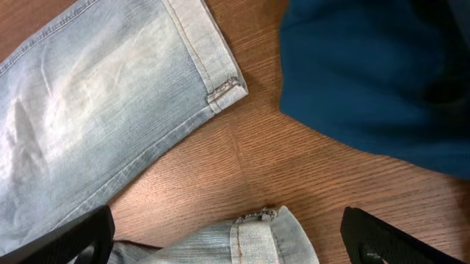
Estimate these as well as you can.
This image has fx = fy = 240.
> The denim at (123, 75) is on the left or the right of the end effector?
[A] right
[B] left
[B] left
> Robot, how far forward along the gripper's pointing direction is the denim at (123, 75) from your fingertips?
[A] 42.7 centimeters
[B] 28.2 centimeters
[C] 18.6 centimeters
[C] 18.6 centimeters
